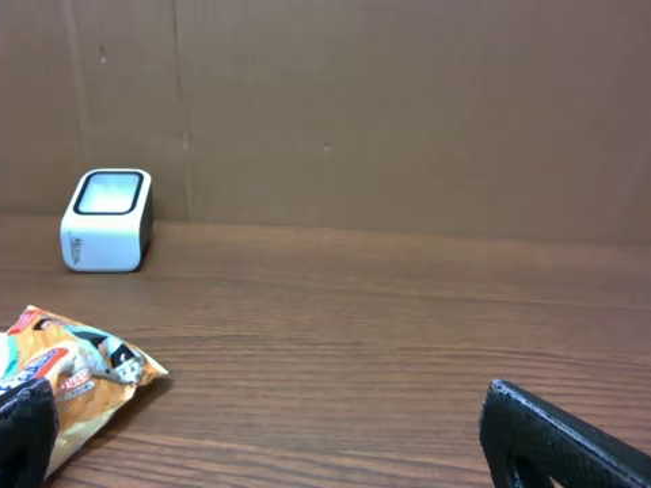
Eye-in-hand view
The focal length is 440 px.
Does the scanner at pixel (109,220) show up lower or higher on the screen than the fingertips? higher
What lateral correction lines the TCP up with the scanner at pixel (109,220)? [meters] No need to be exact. left 0.18 meters
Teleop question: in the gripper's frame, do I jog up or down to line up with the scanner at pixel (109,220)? down
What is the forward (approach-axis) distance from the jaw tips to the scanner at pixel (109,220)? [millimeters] about 386 millimeters
